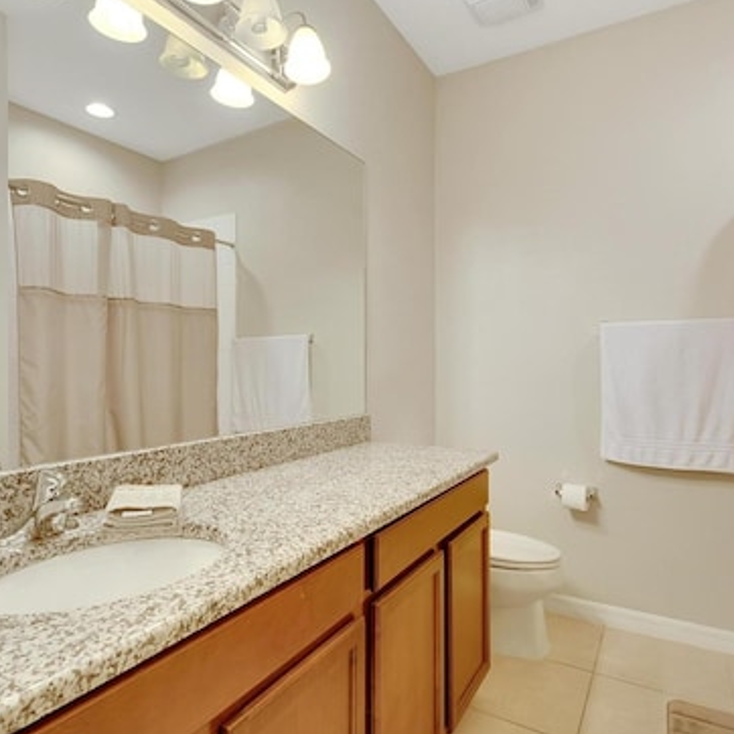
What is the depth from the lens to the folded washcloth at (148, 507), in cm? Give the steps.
Edges: (105, 508), (181, 507)
Actual size parallel to the image plane ≈ 14.2 cm
Size in pixels = √((181 - 105)² + (508 - 507)²) = 76 px
Focal length ≈ 510 px
Depth = focal length · actual size / size in pixels = 510 · 14.2 / 76 = 95.3 cm
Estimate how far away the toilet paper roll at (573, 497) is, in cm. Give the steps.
Edges: (555, 494), (596, 494)
Actual size parallel to the image plane ≈ 17.7 cm
Size in pixels = 596 - 555 = 41 px
Depth = focal length · actual size / size in pixels = 510 · 17.7 / 41 = 220.2 cm
